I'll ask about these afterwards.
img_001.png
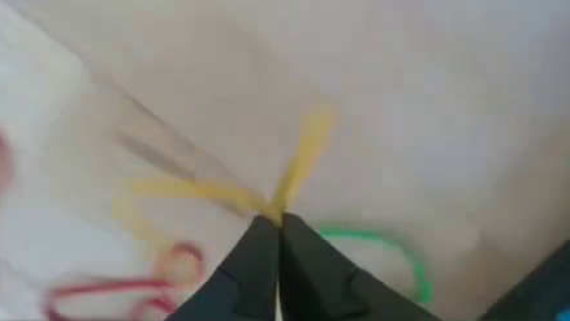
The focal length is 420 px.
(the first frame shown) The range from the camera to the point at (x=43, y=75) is 152 mm.
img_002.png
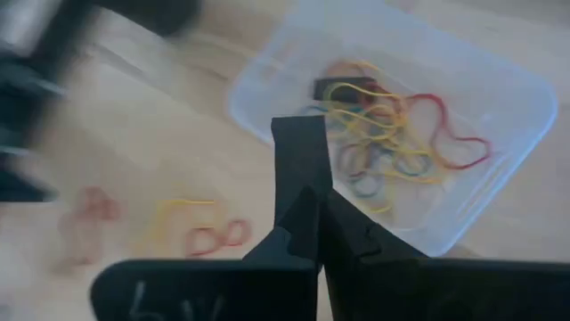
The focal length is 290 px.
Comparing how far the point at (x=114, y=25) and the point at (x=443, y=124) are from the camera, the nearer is the point at (x=443, y=124).
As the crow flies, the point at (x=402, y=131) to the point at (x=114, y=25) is 413 mm.
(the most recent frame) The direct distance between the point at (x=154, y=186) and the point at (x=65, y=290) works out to 162 mm.
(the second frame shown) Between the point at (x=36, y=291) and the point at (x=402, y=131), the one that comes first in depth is the point at (x=402, y=131).
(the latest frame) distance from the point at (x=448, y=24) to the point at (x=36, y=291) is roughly 548 mm
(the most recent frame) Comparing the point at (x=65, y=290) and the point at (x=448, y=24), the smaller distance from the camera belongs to the point at (x=448, y=24).
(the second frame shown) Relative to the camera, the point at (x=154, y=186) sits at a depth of 333 mm.
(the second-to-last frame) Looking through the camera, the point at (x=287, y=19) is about 160 mm away.
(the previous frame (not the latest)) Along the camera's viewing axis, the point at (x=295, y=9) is 160 mm out.
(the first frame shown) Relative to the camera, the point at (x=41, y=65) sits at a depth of 151 mm.
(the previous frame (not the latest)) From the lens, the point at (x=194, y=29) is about 156 mm away.
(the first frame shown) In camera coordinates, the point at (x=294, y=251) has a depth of 83 mm.
